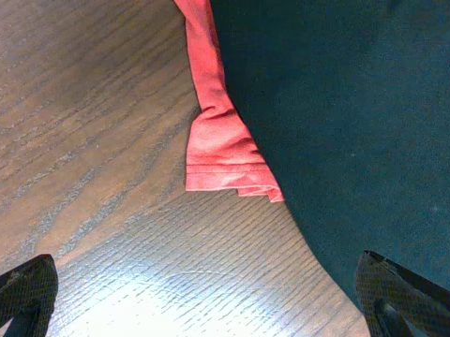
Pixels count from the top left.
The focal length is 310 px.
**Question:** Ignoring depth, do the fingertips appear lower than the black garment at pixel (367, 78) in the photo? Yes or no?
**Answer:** yes

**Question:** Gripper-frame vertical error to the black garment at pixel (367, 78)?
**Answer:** 36 millimeters up

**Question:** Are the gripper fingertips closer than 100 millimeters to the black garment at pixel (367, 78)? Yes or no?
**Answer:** no

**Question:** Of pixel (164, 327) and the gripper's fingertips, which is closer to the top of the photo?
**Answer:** the gripper's fingertips

